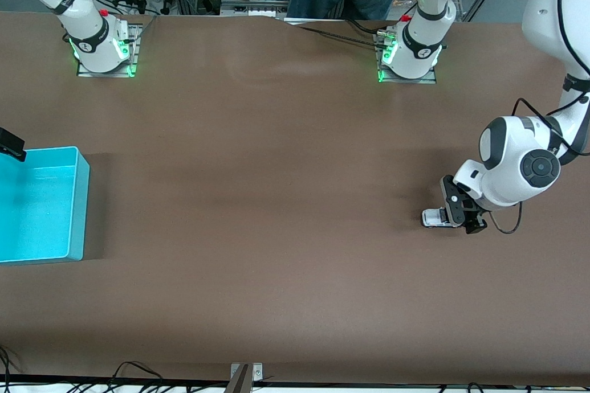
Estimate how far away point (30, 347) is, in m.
0.98
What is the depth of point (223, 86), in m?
1.22
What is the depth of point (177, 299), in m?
1.02
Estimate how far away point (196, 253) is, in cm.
106.1
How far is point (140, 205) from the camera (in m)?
1.10
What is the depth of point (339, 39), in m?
1.29
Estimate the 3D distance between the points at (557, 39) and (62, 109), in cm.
127.4
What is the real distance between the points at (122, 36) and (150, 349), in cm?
101.2
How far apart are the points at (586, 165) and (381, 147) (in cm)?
63.8
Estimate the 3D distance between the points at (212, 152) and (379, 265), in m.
0.60
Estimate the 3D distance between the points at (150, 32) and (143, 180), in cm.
56.3
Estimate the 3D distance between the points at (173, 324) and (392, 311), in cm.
59.3
